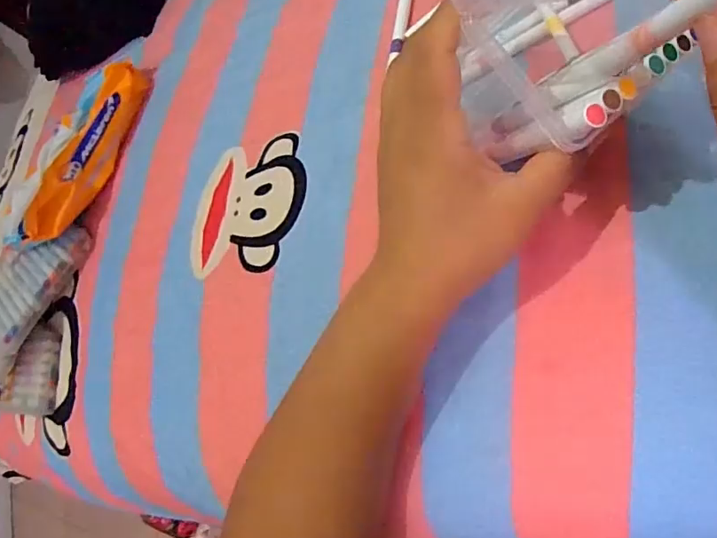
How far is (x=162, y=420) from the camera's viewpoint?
0.396 m

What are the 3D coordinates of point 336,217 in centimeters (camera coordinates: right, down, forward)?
(-1.5, -3.4, 36.3)

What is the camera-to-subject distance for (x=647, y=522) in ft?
0.746

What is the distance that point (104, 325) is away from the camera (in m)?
0.459

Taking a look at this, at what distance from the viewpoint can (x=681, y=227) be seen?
0.240 m

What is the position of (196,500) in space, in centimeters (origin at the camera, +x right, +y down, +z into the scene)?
(-13.0, 16.5, 37.4)

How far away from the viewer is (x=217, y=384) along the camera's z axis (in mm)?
370

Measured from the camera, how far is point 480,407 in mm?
278

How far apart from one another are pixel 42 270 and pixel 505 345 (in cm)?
46.8

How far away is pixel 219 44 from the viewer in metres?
0.505

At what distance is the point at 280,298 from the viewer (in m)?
0.361

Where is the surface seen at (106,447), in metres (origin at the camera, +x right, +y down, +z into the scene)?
(-0.238, 0.147, 0.442)

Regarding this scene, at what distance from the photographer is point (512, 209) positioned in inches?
8.87
